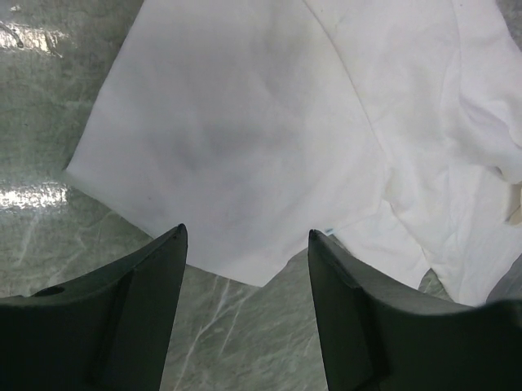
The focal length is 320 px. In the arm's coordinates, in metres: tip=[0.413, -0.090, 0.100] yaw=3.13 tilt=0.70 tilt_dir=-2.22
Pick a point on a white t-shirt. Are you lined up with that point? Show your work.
White t-shirt: at (245, 122)
Where the gripper would land if it went straight down: (196, 186)
Gap right in the image ~ 0.037 m
Gap up in the image ~ 0.041 m
Image right, in the arm's axes = (cos(yaw), sin(yaw)) = (cos(3.13), sin(3.13)) = (-1.000, 0.012)
Image up, in the arm's axes = (-sin(yaw), cos(yaw)) = (-0.012, -1.000)
Move = gap right * image right + gap up * image up = 0.037 * (-1.000, 0.012) + 0.041 * (-0.012, -1.000) = (-0.037, -0.041) m
Target = tip + move = (0.413, -0.090) + (-0.037, -0.041) = (0.376, -0.131) m
Distance to move = sqrt((-0.037)**2 + (-0.041)**2) = 0.055 m
Lined up (within 0.02 m)? 0.055 >= 0.02, so no
